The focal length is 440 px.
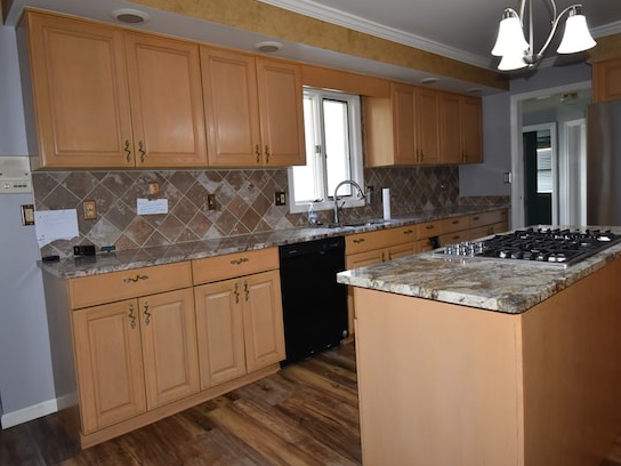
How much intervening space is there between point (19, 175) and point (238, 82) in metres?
1.38

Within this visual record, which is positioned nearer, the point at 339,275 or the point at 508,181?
the point at 339,275

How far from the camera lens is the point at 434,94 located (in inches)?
178

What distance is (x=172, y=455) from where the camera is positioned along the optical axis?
208cm

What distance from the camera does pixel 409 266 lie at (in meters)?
1.76

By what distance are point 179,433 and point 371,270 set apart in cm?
136

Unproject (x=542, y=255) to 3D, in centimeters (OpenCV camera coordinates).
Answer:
(89, 9, 171)

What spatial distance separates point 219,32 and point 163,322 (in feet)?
5.49

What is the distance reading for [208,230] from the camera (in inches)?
123

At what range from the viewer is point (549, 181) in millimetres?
6929

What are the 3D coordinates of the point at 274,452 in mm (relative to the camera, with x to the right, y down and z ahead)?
(-164, 1005, 2043)

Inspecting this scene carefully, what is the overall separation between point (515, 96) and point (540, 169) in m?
2.69

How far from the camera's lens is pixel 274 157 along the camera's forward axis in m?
3.16

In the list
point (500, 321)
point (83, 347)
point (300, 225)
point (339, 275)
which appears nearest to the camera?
point (500, 321)

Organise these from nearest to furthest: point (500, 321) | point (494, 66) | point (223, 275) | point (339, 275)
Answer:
point (500, 321) < point (339, 275) < point (223, 275) < point (494, 66)

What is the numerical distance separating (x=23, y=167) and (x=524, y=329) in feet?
8.32

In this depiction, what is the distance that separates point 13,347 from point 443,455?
228cm

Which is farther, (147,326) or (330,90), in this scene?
(330,90)

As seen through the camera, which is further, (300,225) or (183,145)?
(300,225)

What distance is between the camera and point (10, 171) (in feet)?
7.82

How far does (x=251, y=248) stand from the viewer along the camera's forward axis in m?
2.70

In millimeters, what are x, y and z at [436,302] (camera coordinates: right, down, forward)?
(403, 221, 1422)

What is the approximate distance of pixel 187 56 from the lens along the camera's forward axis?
8.81ft
